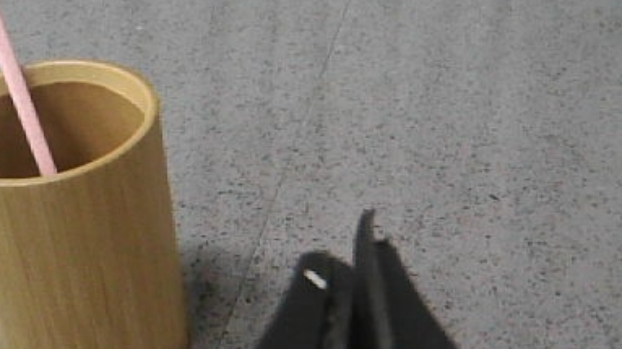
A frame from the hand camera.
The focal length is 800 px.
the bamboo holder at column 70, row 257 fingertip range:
19.2 centimetres
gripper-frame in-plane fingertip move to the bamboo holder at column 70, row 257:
left: 9.6 centimetres, down: 8.2 centimetres
